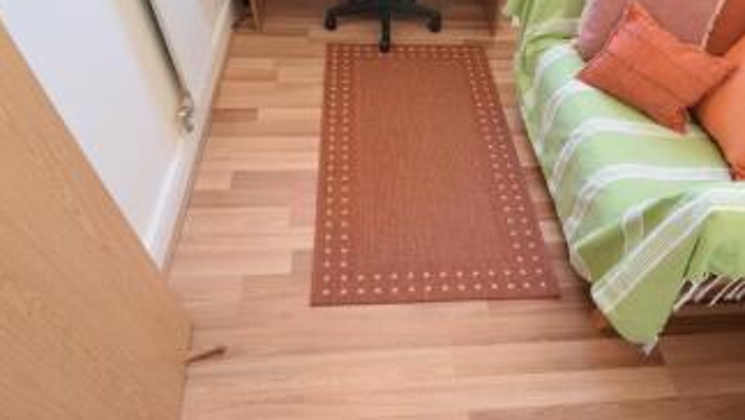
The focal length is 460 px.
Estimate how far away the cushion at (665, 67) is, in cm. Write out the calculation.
Opposite edges: (607, 40), (702, 99)
Physical size ~ 37.0 cm
Apparent size = sqrt((702 - 607)**2 + (99 - 40)**2) = 112 px
Depth = focal length * physical size / apparent size = 460 * 37.0 / 112 = 152.0 cm
